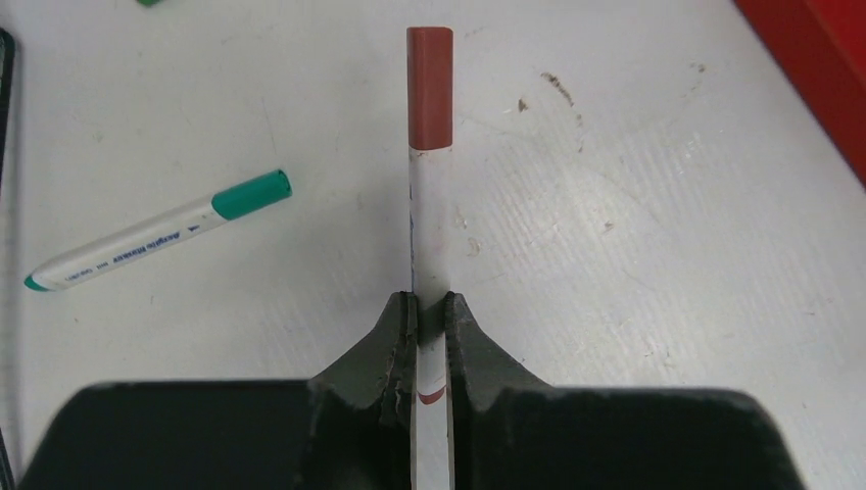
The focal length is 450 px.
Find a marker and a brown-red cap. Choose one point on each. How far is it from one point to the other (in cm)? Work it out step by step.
Marker: pixel (115, 250), depth ≈ 19.1 cm
Brown-red cap: pixel (428, 40), depth ≈ 10.7 cm
Gap in the image plane ≈ 14.8 cm
Depth gap = 19.1 - 10.7 = 8.4 cm
Distance = sqrt(gap in the image plane^2 + depth gap^2) = sqrt(14.8^2 + 8.4^2) = 17.0 cm
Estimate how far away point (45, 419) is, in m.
0.20
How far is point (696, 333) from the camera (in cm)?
17.9
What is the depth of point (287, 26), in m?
0.19
